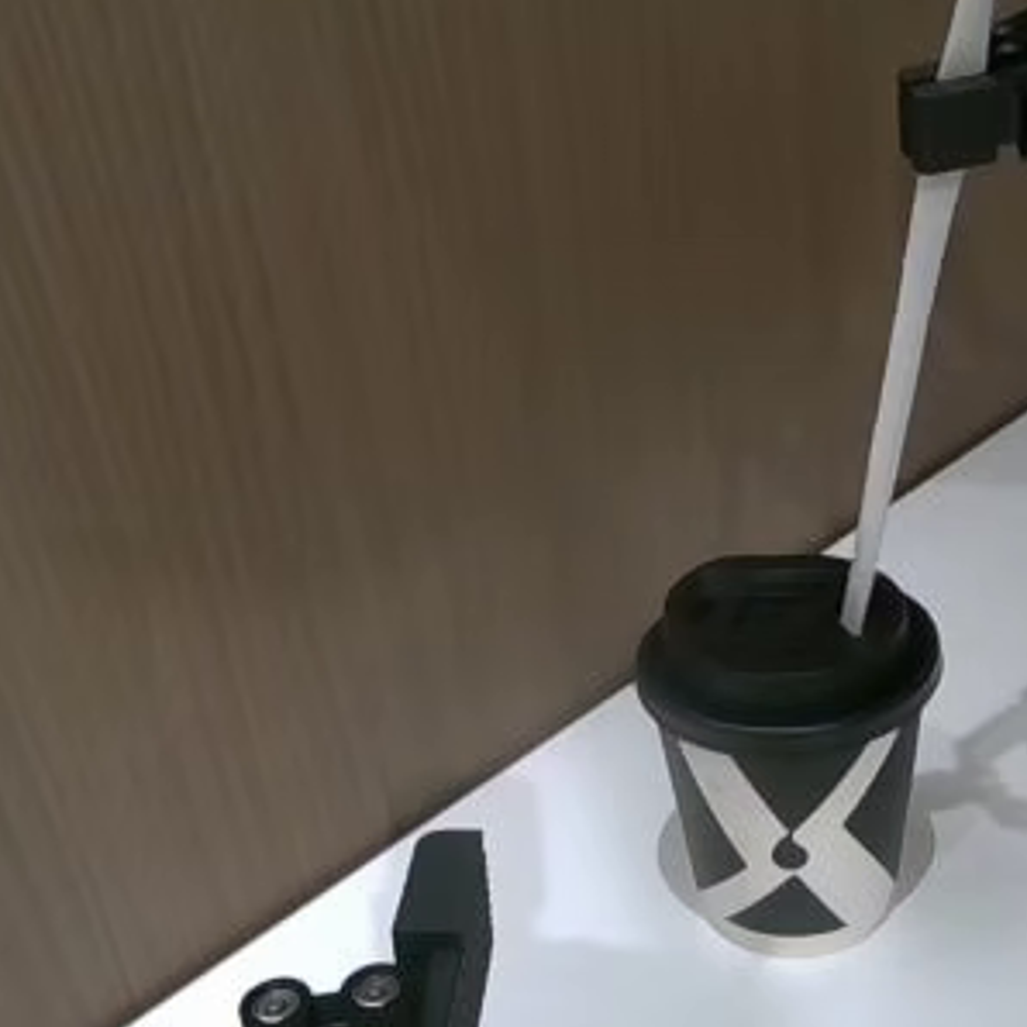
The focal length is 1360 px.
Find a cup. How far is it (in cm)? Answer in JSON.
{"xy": [787, 718], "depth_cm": 37.0}
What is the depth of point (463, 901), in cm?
16.7
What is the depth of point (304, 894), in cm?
46.7
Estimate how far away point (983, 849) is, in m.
0.47
